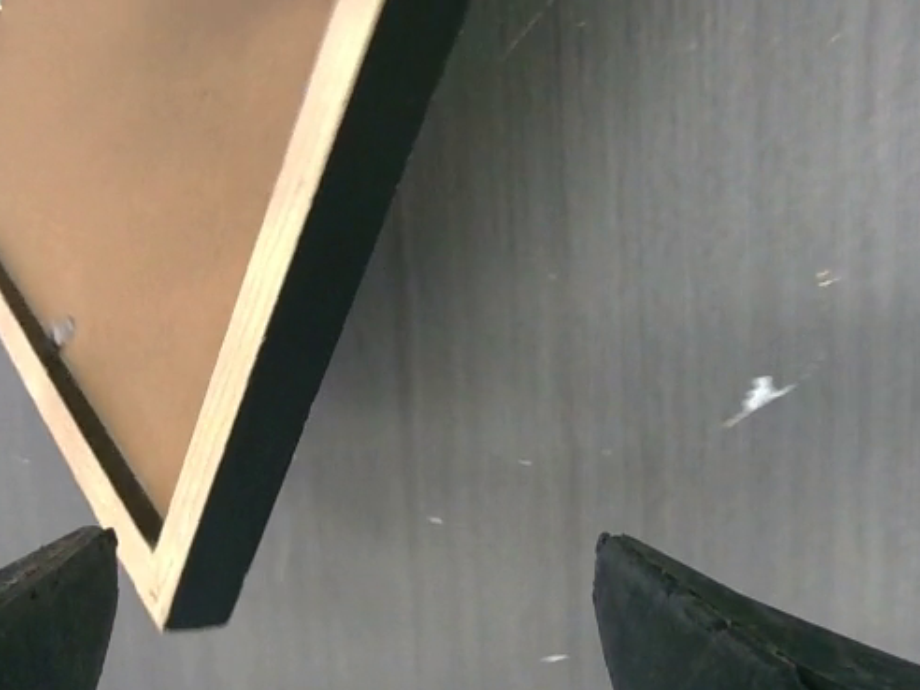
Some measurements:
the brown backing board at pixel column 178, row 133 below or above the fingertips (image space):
Above.
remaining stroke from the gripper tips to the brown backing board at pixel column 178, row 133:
13.9 cm.
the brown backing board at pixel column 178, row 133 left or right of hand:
Left.
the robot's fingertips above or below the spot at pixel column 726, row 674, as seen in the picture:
Above.
